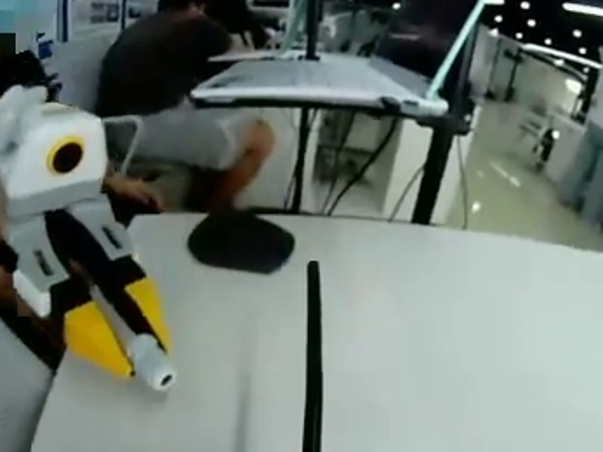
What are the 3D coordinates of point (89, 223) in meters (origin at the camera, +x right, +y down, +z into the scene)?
(-0.144, -0.008, 0.223)

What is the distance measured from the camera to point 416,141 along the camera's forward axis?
170.5 cm

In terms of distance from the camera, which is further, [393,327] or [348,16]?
[348,16]

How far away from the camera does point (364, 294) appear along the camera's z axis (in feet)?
1.028

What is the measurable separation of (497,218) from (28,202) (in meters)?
2.601

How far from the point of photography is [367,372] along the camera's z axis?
0.239 m

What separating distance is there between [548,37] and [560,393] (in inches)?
231.83

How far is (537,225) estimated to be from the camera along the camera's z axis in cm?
234.0

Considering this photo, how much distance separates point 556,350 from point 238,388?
289mm

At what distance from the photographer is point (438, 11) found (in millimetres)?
377

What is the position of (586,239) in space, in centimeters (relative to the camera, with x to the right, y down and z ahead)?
(230.5, -3.3, 234.9)

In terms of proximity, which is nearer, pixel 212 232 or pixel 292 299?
pixel 292 299

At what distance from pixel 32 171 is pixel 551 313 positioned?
46.5 cm

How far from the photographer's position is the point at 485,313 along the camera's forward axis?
30.8cm

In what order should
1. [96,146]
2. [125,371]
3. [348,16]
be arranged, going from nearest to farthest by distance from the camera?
1. [125,371]
2. [96,146]
3. [348,16]

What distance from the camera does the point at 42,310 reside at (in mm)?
166

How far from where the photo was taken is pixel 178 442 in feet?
0.584
